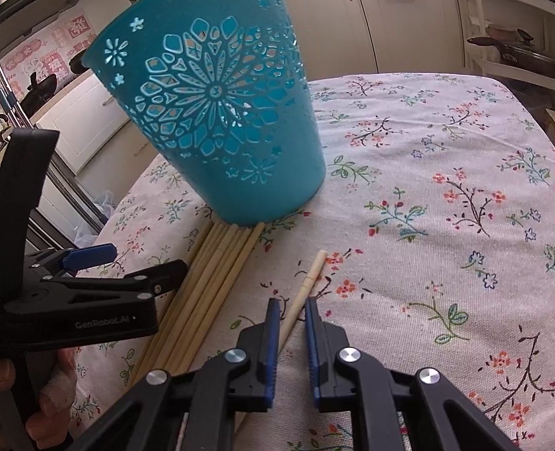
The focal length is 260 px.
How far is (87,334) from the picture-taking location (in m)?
0.082

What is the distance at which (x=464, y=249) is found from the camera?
0.111 meters

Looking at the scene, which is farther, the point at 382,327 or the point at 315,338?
the point at 382,327

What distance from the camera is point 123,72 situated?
0.088 meters

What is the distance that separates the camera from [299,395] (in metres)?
0.097

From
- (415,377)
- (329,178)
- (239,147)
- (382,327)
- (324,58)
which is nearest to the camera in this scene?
(415,377)

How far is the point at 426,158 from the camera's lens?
16.4cm

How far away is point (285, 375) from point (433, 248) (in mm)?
102

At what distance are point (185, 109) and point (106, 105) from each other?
1243 mm

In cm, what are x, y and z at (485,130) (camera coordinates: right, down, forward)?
(18.0, -8.9, 15.8)

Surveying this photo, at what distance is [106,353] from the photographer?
0.499 ft

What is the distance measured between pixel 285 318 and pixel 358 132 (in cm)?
17.3

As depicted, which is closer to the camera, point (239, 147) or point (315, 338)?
point (315, 338)

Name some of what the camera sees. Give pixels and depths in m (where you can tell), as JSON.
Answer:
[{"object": "shelf rack", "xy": [526, 76]}, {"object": "floral tablecloth", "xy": [460, 224], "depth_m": 0.121}]

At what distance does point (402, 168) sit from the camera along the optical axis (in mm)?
166

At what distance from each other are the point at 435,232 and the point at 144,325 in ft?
0.522

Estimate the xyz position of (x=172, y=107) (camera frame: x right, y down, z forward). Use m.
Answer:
(-0.051, -0.057, 0.107)

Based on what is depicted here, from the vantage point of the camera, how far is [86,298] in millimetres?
91
